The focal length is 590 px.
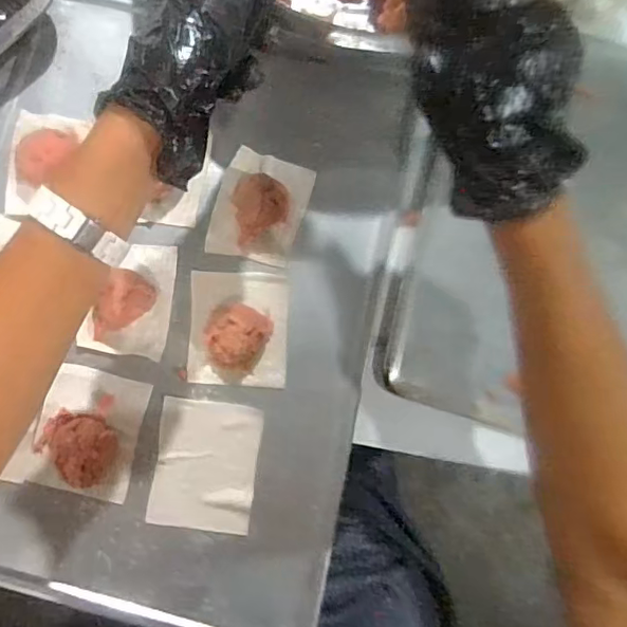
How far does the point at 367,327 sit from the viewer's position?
46.5 centimetres

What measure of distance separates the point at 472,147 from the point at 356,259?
0.571ft

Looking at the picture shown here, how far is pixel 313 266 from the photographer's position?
0.461 meters

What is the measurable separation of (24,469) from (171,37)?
0.316 meters

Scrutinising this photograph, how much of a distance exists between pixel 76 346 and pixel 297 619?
0.786ft

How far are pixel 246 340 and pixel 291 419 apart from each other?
2.86 inches

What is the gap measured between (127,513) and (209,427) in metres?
0.082

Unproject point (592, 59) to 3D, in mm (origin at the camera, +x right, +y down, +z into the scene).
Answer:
(227, -215, 524)

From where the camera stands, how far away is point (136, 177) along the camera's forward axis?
260 mm

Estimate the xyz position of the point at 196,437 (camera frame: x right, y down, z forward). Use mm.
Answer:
(-89, 89, 433)

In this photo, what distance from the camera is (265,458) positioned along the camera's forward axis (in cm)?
44.6

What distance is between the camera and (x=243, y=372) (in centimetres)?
44.1

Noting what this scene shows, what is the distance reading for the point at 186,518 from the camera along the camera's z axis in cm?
42.5

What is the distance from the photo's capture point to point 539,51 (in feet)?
0.931

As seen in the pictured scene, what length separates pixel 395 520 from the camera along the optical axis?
0.541m

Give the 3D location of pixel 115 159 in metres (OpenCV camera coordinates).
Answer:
(-0.090, -0.069, 0.248)

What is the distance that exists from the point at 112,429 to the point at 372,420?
0.620 feet

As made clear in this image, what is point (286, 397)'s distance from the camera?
1.490 ft
